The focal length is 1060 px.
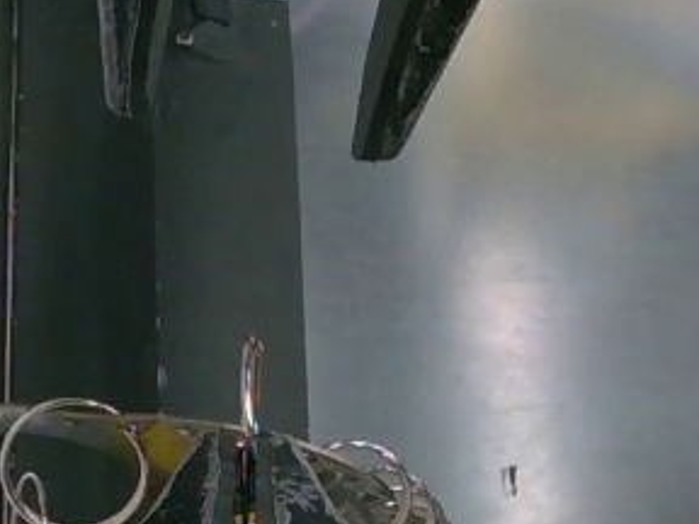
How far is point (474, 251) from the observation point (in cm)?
52.1

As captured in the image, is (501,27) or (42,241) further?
(501,27)

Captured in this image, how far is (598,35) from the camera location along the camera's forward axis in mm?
596

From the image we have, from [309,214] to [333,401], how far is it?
0.088m

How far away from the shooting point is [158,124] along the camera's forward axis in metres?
0.475

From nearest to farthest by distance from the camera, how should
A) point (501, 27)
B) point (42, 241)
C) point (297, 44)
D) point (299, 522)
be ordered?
1. point (299, 522)
2. point (42, 241)
3. point (297, 44)
4. point (501, 27)

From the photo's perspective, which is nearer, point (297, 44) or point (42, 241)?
point (42, 241)

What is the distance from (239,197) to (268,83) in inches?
2.40

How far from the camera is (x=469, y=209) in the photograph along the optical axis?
528mm

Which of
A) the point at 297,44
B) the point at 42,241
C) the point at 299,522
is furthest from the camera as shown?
the point at 297,44

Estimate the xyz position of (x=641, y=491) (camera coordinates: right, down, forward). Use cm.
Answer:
(14.1, 11.2, 51.7)

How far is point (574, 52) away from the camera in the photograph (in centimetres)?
58.6

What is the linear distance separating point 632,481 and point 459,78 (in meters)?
0.218

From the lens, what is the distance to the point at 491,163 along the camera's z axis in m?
0.541

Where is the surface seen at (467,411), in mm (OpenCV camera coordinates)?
(54, 70, 492)

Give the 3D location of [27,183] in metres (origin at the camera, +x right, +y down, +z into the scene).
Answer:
(-0.138, -0.033, 0.443)

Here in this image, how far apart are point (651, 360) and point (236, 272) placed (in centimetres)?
22.1

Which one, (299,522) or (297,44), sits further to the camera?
(297,44)

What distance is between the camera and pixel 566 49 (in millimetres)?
585

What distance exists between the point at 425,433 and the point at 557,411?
7.2 cm

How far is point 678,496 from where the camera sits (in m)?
0.524

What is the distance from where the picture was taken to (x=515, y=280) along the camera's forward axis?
20.68 inches

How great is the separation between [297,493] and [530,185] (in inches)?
17.63
